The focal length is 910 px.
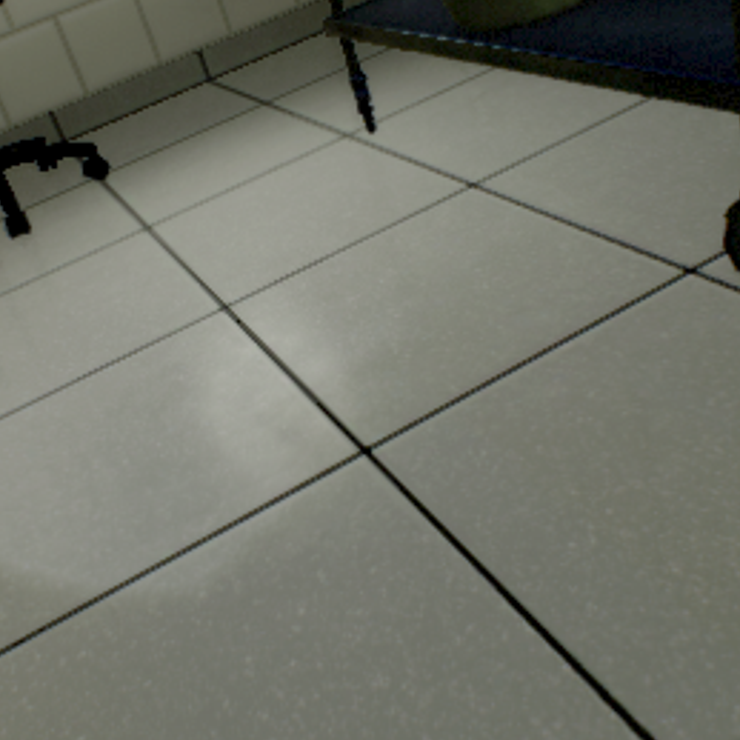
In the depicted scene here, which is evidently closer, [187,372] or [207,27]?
[187,372]

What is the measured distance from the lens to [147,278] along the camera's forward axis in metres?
1.68

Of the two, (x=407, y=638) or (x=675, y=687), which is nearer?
(x=675, y=687)

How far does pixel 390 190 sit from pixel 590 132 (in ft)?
1.24

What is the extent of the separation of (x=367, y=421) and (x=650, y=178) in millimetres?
669

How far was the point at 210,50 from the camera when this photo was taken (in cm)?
276

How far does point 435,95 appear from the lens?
2.10 metres

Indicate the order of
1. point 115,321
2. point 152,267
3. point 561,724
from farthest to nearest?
point 152,267 → point 115,321 → point 561,724

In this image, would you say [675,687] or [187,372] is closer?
[675,687]

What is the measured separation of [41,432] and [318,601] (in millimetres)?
601

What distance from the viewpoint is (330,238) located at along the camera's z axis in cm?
162

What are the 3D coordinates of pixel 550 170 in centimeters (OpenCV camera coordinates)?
(31, -36, 161)

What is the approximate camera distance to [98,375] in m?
1.42

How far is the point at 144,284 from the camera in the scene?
1665mm

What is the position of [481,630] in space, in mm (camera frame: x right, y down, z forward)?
(94, 228, 865)

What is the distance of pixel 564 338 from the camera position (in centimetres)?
119

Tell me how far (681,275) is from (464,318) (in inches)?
11.2

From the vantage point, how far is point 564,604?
34.1 inches

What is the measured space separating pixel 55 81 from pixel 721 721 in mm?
2483

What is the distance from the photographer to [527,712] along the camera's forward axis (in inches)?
31.1

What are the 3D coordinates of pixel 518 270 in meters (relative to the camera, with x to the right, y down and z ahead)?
(0.21, -0.15, 1.36)

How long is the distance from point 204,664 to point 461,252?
2.55ft

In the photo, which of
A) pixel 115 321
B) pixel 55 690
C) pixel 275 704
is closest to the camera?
pixel 275 704
